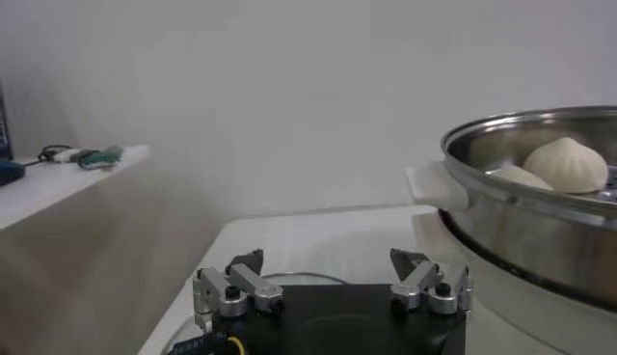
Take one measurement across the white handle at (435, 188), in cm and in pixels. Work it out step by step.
Real size ≈ 4.1 cm
Endpoints: (412, 194), (458, 183)
Apparent size = √((458 - 412)² + (194 - 183)²) = 47 px
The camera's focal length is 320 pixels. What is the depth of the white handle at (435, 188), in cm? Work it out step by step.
Depth = focal length × real size / apparent size = 320 × 4.1 / 47 = 27.9 cm
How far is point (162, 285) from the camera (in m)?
0.826
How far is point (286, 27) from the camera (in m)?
0.579
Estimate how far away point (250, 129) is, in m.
0.658
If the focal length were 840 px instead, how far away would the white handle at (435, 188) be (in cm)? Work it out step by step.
Depth = focal length × real size / apparent size = 840 × 4.1 / 47 = 73.3 cm
